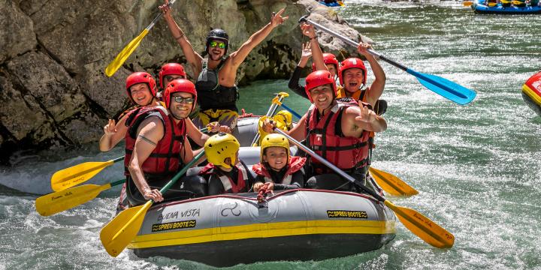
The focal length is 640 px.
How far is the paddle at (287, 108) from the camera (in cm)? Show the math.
Edges: (273, 98), (301, 116)
Real span ~ 40.5 cm
Apparent span = sqrt((301 - 273)**2 + (116 - 98)**2) = 33 px
Distance from the camera = focal length * real span / apparent span = 640 * 40.5 / 33 = 785.5 cm
